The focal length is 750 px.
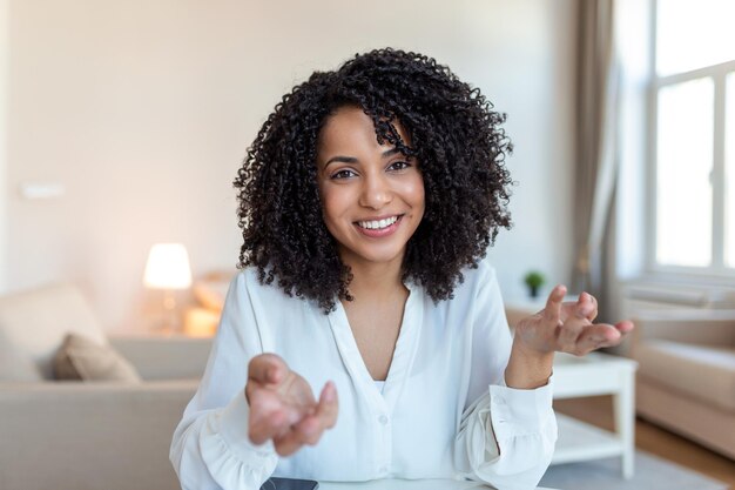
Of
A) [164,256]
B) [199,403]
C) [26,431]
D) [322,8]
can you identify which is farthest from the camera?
[322,8]

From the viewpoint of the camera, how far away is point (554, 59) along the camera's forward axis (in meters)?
5.88

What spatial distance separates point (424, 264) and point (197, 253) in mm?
3796

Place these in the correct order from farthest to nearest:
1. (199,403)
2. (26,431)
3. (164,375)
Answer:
(164,375) → (26,431) → (199,403)

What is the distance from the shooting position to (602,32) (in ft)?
18.1

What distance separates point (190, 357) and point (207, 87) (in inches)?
96.6

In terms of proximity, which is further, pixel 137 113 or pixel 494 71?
pixel 494 71

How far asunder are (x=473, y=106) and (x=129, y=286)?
153 inches

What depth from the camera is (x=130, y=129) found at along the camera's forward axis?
187 inches

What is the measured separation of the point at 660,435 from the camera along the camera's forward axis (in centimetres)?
377

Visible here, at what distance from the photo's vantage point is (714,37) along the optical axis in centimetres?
484

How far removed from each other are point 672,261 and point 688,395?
6.54 ft

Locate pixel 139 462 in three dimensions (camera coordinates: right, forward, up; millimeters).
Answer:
(-610, 2008, -580)

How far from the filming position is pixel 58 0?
14.9 ft

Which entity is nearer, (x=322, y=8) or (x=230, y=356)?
(x=230, y=356)

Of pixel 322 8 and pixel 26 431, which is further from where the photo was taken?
pixel 322 8

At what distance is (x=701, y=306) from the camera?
182 inches

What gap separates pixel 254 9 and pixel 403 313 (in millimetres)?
4196

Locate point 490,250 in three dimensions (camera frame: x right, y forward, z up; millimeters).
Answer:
(943, 5781, -45)

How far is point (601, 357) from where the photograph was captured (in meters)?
3.32

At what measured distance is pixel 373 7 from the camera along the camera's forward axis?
17.7 ft

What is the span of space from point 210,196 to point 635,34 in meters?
3.19

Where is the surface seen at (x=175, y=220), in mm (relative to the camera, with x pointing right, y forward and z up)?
(-1237, 4844, 159)
